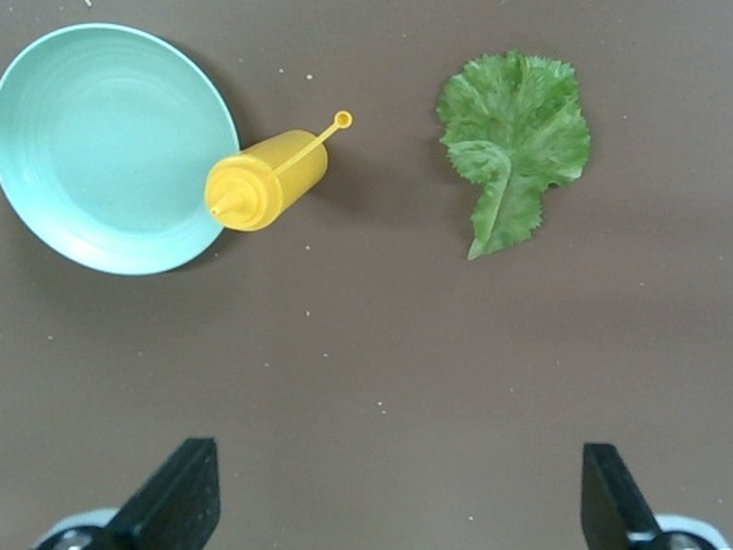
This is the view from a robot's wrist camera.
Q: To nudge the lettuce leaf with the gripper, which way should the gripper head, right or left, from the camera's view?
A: right
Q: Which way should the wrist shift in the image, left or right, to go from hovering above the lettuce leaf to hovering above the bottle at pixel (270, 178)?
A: left
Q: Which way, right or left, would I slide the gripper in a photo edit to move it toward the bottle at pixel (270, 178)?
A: left
